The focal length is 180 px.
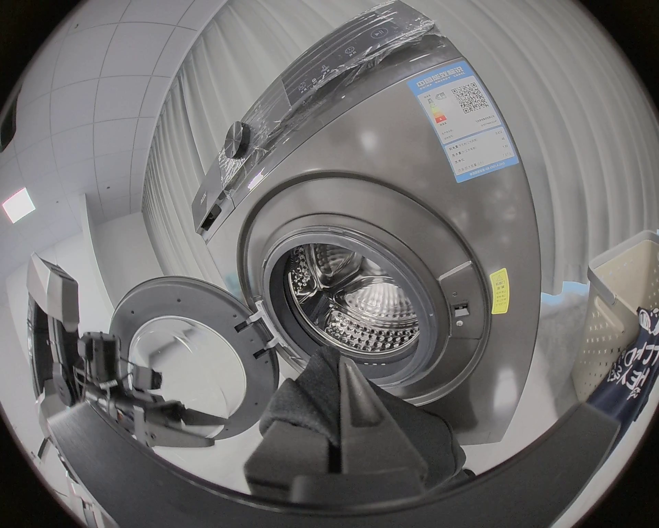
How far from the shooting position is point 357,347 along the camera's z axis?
411 mm

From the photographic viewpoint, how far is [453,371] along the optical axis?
0.208 meters

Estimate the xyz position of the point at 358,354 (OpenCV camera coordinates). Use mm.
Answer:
(67, 212, 388)

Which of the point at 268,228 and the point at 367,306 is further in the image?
the point at 367,306

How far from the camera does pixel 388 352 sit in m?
0.350

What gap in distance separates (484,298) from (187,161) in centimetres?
192.0

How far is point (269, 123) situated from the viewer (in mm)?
187

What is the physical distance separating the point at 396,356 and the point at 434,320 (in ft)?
0.566

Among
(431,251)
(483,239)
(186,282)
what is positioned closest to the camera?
(483,239)

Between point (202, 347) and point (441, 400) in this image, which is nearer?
point (441, 400)

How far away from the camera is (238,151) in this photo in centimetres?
21.6

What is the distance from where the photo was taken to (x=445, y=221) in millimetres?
152

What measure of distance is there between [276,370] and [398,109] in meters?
0.518

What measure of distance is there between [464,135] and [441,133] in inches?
0.84

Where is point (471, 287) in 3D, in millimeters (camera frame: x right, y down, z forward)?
(154, 26, 163)

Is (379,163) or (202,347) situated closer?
(379,163)

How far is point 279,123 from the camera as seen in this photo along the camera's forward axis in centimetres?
17.8

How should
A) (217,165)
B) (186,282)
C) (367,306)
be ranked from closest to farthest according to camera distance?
(217,165) < (186,282) < (367,306)

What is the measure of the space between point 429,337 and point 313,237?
0.205 m

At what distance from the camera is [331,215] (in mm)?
221

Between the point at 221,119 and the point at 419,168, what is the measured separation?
4.376ft

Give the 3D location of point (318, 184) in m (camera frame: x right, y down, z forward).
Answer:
(-0.014, -0.098, 0.208)

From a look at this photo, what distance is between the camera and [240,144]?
209mm
